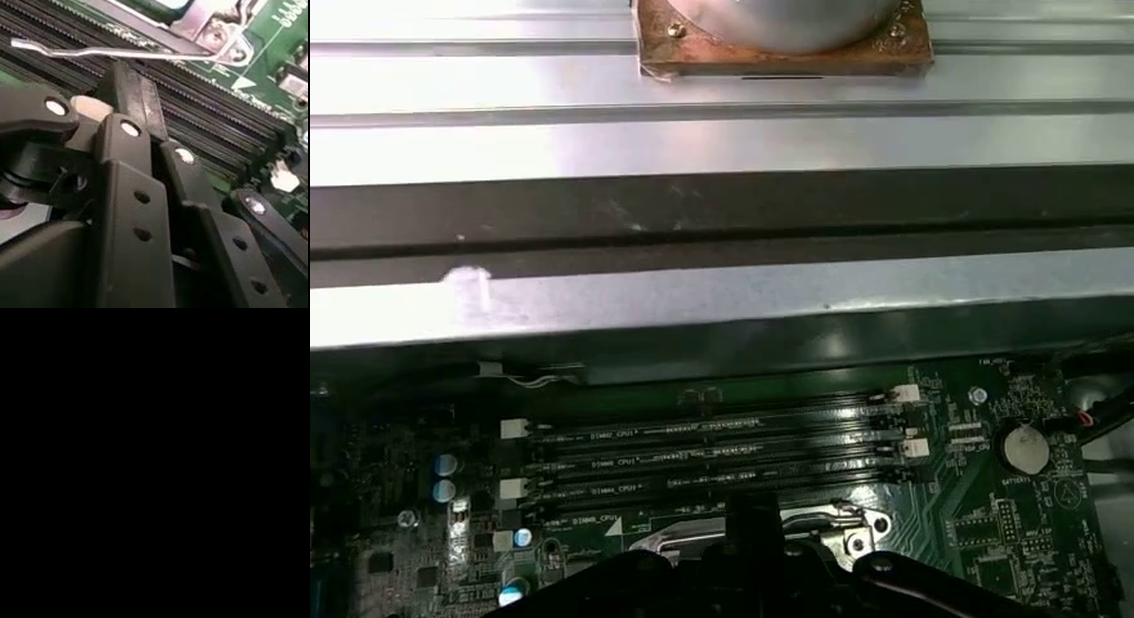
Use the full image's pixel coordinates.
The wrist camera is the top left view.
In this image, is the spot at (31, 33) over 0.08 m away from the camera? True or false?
True.

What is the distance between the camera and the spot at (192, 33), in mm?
175 mm.

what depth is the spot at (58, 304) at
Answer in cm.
7.3 cm.

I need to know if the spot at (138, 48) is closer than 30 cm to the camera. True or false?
True.

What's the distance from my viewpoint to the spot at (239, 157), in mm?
215 mm.

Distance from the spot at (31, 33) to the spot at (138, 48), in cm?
4.2 cm.

